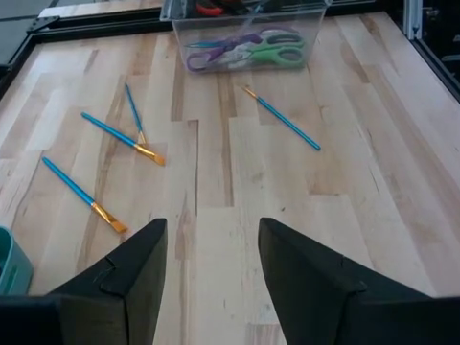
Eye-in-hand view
- Would the right arm have the shorter reach to the blue handle at pixel [83, 195], if arms stood at the photo's left and right edges?
- no
- Counting pixel columns from the left edge, does the blue handle at pixel [83, 195] come after the middle column?
- no
